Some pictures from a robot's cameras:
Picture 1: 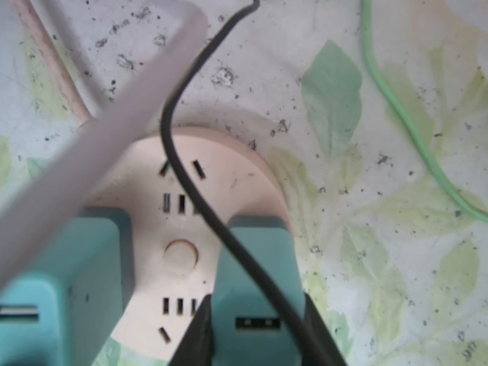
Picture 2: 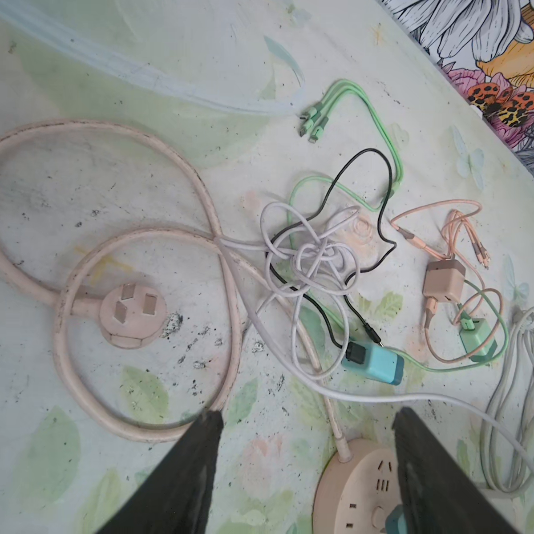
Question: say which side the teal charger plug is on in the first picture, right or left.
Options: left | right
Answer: left

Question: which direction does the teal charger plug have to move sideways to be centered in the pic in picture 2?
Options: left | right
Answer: left

